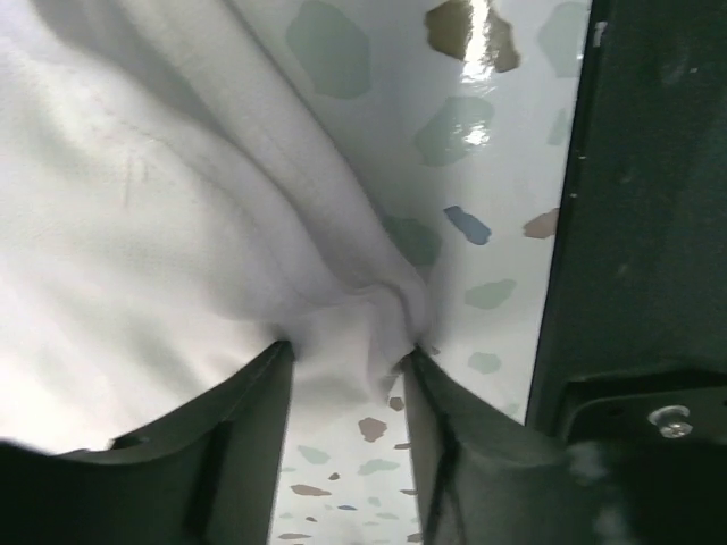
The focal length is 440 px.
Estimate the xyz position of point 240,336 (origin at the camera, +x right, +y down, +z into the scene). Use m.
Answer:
(-0.041, 0.019, 0.139)

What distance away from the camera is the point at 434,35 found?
0.278ft

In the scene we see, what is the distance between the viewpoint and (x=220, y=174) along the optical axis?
102 millimetres

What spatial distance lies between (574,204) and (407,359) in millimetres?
60

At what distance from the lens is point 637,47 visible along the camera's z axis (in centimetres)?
8.5

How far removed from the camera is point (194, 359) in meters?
0.15

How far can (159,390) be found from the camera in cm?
15.7

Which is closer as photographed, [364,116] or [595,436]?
[364,116]

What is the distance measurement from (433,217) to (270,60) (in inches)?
2.07

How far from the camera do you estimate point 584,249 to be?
0.12m

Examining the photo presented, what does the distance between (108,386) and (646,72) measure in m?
0.18

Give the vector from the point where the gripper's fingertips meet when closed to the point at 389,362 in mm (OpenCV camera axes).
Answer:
(14, 5, 2)

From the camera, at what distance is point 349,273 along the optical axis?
0.399 ft

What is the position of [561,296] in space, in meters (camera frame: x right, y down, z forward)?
(0.057, 0.006, 0.132)

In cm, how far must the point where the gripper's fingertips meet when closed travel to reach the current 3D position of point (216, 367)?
4.6

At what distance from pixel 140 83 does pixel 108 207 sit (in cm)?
3.4

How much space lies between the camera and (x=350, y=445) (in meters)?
0.20

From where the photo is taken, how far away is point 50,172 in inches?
3.96

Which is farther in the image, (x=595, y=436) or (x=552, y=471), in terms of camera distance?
(x=595, y=436)

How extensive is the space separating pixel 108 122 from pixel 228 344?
74 mm

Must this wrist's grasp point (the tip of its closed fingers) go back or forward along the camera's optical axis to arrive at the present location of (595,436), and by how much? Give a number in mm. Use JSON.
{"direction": "forward", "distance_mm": 23}

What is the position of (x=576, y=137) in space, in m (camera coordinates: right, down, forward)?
(0.046, -0.031, 0.098)

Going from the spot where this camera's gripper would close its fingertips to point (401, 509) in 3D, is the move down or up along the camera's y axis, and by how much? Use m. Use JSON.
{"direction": "down", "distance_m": 0.110}

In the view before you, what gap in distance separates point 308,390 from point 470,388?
0.202ft

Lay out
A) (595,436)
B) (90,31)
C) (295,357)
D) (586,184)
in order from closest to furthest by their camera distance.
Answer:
(90,31), (586,184), (295,357), (595,436)

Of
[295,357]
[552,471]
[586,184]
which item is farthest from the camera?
[295,357]

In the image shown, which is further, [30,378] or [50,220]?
[30,378]
